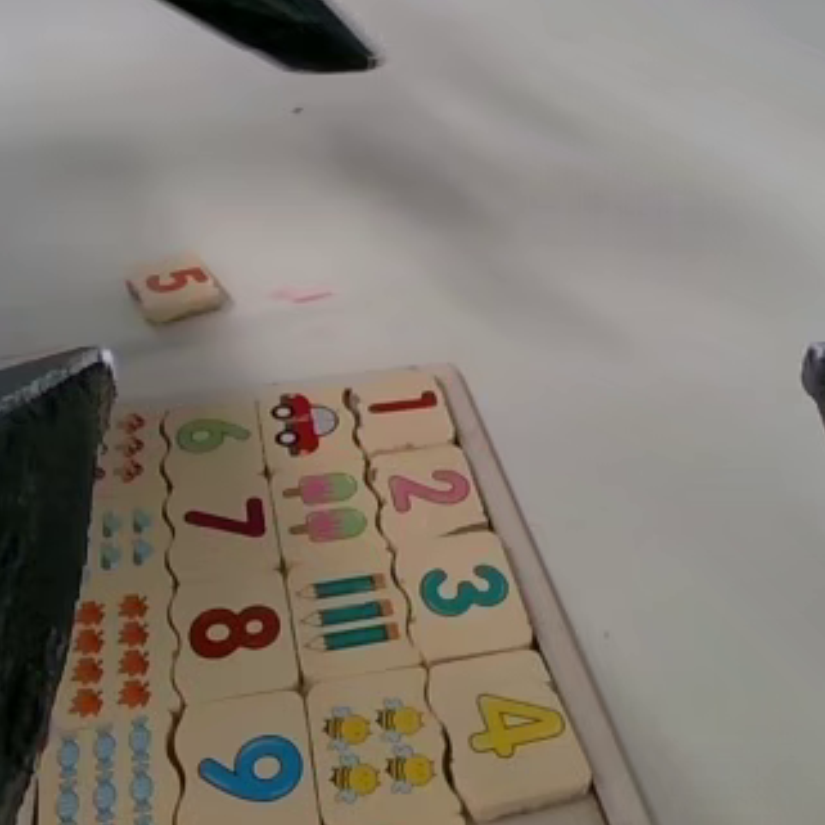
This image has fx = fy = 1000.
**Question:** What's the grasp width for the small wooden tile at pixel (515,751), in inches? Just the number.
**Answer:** 1.0

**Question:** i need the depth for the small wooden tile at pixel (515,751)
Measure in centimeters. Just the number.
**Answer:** 20.7

